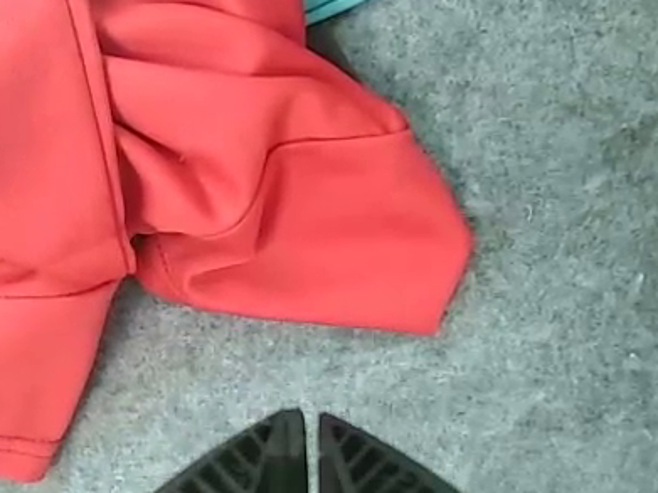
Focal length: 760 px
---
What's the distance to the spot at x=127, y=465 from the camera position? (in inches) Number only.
10.4
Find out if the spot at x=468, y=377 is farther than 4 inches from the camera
Yep.
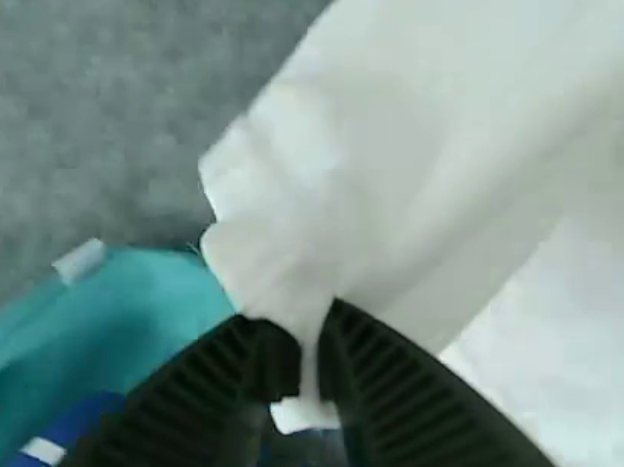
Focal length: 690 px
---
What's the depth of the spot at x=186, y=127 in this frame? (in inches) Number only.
8.8
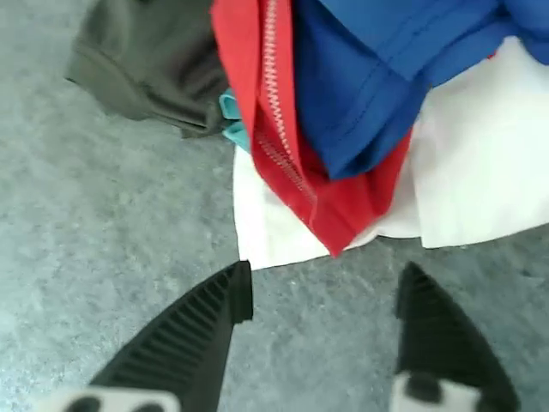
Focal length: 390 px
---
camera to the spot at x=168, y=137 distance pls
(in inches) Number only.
10.1
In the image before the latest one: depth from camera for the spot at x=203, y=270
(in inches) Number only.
8.1
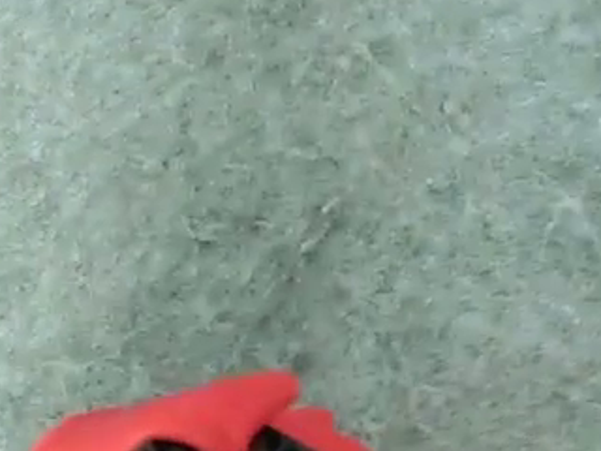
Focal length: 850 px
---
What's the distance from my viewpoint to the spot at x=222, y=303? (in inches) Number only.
11.8
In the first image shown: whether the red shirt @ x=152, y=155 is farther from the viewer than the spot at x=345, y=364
Nope.
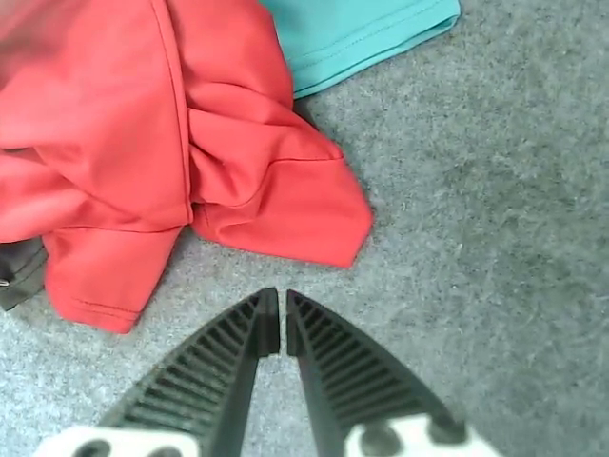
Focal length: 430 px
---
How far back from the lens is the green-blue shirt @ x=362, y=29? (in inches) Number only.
10.0
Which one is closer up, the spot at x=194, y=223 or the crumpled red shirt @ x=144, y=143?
crumpled red shirt @ x=144, y=143
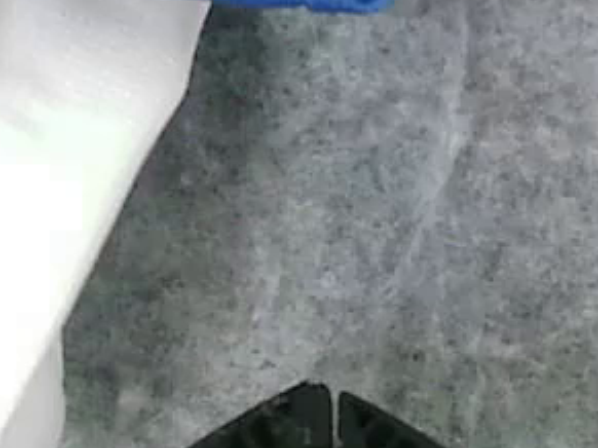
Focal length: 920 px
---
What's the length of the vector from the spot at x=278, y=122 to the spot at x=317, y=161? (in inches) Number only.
0.3
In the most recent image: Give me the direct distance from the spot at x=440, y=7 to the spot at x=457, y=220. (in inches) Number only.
1.3
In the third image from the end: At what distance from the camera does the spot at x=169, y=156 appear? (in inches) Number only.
12.4
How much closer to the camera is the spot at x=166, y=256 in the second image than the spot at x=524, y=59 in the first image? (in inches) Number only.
1.4
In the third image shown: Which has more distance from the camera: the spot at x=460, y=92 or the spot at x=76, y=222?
spot at x=76, y=222
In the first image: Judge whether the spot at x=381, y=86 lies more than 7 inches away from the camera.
Yep.
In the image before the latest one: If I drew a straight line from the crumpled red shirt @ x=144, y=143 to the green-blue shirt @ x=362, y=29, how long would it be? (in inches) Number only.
5.6
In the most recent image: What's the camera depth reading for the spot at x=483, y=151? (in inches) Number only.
5.5
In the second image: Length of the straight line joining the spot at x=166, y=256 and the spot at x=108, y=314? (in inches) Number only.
1.1
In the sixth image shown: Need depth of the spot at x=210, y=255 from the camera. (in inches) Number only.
5.7
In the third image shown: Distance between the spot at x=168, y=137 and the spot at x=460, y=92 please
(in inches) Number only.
7.0
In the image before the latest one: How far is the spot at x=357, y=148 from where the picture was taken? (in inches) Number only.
10.3
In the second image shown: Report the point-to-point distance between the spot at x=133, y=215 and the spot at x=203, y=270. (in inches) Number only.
1.7
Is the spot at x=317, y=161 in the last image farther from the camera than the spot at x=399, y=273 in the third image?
Nope.
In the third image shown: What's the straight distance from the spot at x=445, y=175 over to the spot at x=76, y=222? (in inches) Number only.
9.4
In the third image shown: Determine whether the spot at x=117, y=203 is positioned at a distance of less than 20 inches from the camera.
Yep.
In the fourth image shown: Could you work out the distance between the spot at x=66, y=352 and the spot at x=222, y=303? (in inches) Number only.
2.4
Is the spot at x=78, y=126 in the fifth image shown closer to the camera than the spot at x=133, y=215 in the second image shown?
Yep.
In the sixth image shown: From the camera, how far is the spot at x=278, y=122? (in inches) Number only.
5.7
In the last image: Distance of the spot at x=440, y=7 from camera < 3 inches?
Nope.
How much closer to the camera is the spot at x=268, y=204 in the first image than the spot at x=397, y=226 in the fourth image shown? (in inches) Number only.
2.6
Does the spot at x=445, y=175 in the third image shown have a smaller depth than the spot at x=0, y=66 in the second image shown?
Yep.
